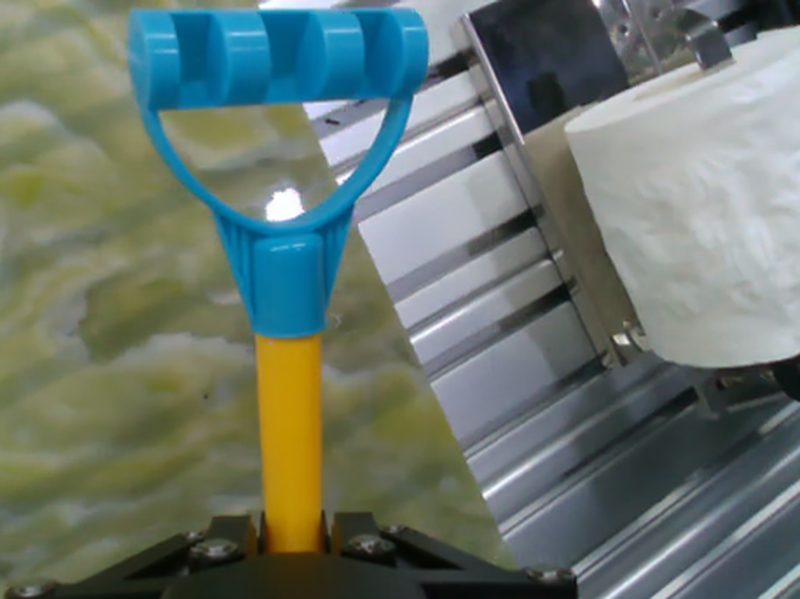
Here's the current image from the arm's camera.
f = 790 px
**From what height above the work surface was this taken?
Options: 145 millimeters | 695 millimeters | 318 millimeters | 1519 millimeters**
318 millimeters

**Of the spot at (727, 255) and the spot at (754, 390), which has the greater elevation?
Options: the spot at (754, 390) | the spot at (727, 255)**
the spot at (727, 255)

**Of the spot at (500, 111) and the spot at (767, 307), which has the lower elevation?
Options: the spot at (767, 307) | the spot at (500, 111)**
the spot at (500, 111)

